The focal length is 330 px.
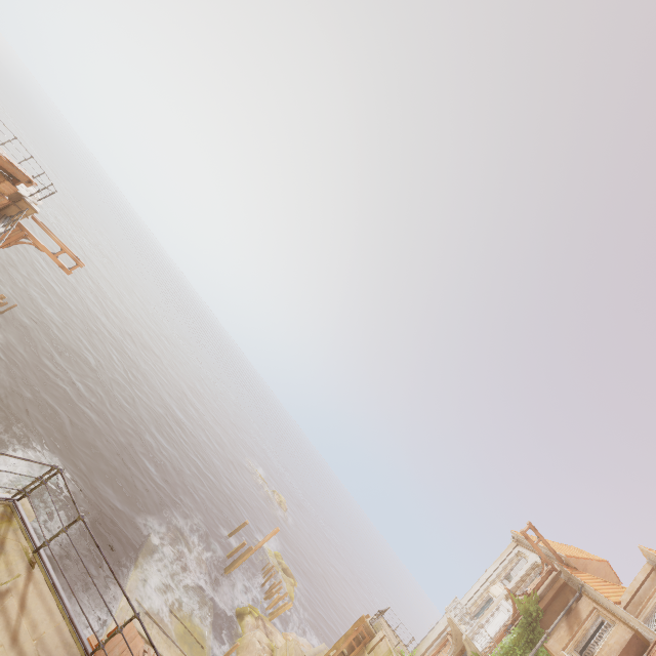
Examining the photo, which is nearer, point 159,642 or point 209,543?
point 159,642

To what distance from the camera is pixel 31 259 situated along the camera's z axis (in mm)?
38719

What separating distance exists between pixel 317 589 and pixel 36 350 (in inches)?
2023

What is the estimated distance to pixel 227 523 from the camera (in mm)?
37781

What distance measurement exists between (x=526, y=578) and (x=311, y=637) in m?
27.1

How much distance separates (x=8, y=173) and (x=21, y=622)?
671 inches

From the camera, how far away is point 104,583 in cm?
1733

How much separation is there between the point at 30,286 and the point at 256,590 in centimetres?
3823

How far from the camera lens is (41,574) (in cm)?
636

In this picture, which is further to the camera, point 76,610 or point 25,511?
point 76,610

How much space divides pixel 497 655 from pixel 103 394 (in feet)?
122

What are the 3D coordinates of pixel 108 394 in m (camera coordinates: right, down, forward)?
(-22.18, 6.67, 33.09)

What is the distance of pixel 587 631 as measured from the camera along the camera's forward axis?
1880 centimetres

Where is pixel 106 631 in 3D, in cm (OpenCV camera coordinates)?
(-998, 1367, 1475)

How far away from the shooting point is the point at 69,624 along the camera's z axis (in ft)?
20.3

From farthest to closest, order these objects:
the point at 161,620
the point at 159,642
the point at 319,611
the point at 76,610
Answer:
the point at 319,611
the point at 161,620
the point at 159,642
the point at 76,610

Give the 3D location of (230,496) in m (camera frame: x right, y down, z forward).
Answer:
(-13.36, 23.00, 44.75)

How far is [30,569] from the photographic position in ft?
20.5

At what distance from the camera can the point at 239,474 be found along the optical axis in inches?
2226

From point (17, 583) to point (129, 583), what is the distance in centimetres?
1601

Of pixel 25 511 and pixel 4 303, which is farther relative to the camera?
pixel 4 303

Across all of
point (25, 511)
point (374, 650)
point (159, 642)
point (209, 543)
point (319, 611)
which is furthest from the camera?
point (319, 611)

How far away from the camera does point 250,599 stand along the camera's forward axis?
3081cm
